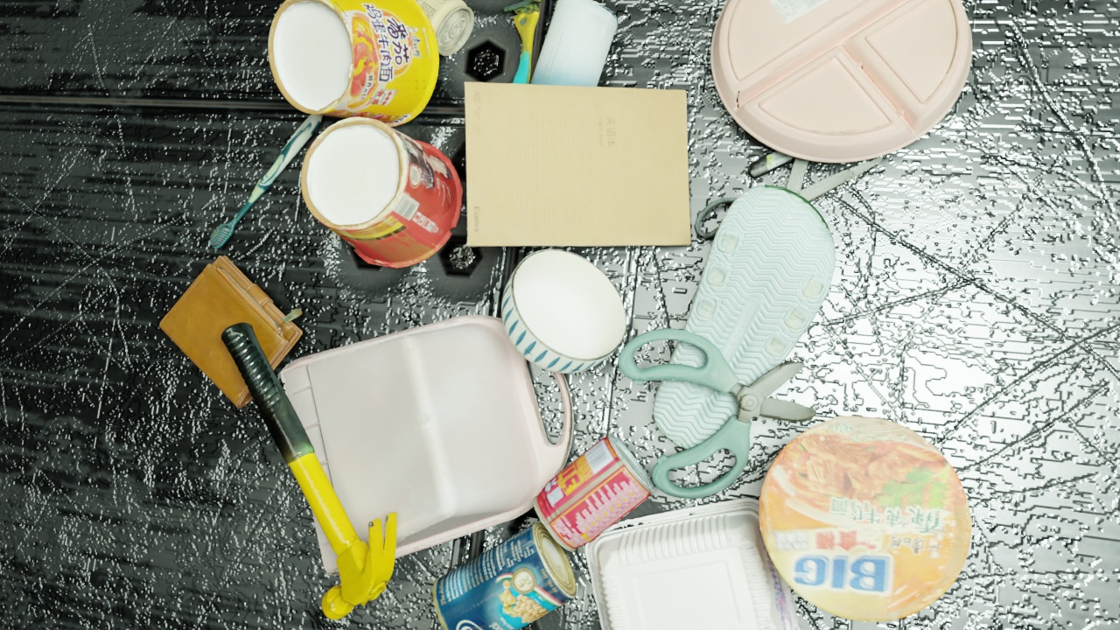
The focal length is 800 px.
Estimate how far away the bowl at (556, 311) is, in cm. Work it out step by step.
Edge pixels: (501, 312), (626, 312)
True size across the line of sight ≈ 11.5 cm
Size in the image = 626 − 501 = 125 px
Depth = focal length × true size / size in the image = 800 × 11.5 / 125 = 73.6 cm
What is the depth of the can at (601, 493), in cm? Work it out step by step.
Edge pixels: (546, 528), (636, 459)
True size across the line of sight ≈ 10.2 cm
Size in the image = √((636 − 546)² + (528 − 459)²) = 113 px
Depth = focal length × true size / size in the image = 800 × 10.2 / 113 = 72.2 cm
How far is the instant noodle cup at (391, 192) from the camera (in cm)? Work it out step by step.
Edge pixels: (300, 191), (462, 191)
True size across the line of sight ≈ 15.8 cm
Size in the image = 462 − 300 = 162 px
Depth = focal length × true size / size in the image = 800 × 15.8 / 162 = 78.0 cm
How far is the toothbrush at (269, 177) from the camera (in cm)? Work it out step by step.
Edge pixels: (319, 115), (211, 247)
True size across the line of sight ≈ 18.4 cm
Size in the image = √((319 − 211)² + (247 − 115)²) = 171 px
Depth = focal length × true size / size in the image = 800 × 18.4 / 171 = 86.1 cm
